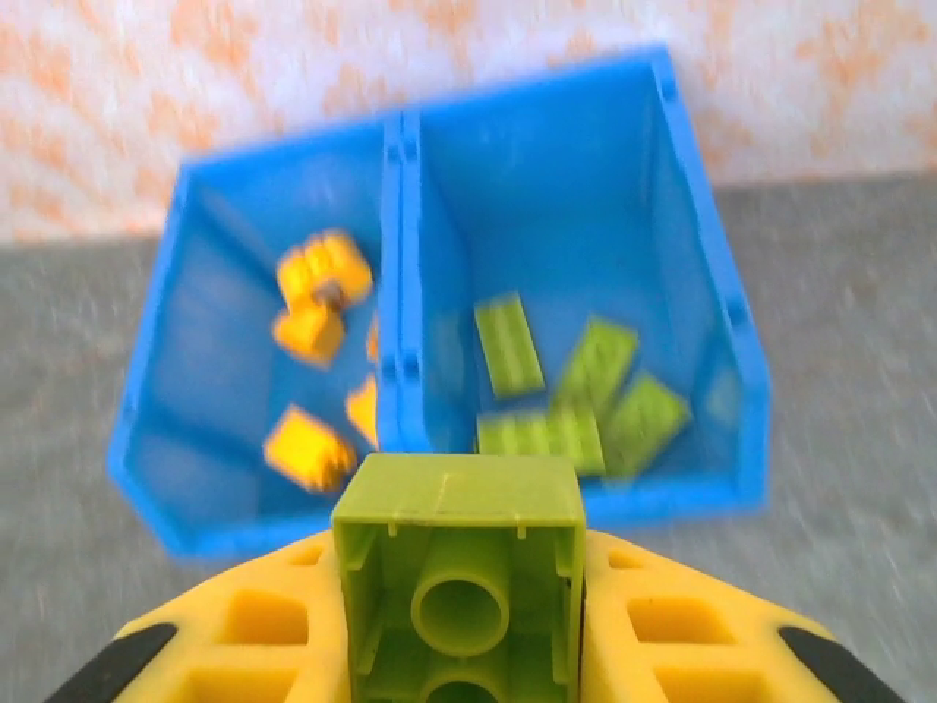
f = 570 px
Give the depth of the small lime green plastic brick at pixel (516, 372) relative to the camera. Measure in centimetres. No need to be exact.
Depth: 35 centimetres.

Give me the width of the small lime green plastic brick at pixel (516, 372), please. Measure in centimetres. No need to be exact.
It measures about 3 centimetres.

